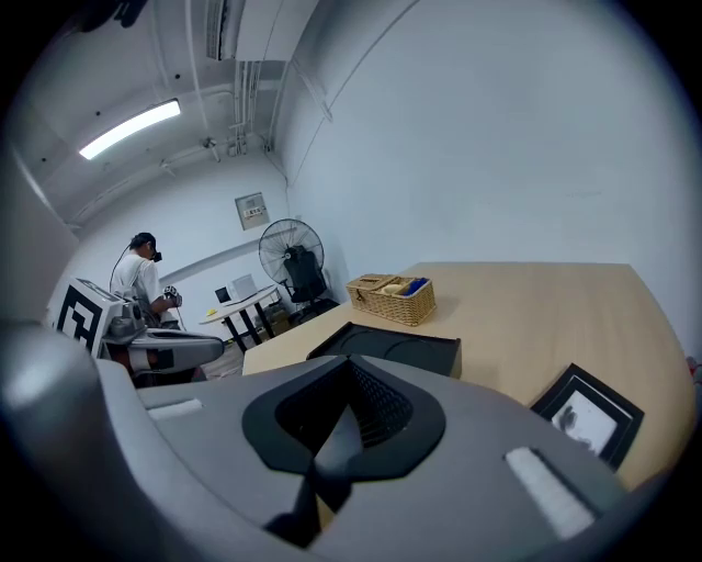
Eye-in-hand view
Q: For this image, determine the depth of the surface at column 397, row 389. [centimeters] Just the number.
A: 6.2
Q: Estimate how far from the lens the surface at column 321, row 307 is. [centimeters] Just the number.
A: 253.1
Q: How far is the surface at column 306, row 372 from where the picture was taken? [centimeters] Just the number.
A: 7.6
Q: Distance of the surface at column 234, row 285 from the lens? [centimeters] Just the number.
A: 148.5
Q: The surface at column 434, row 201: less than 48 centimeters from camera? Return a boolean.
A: false
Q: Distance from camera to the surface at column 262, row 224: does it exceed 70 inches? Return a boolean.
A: true
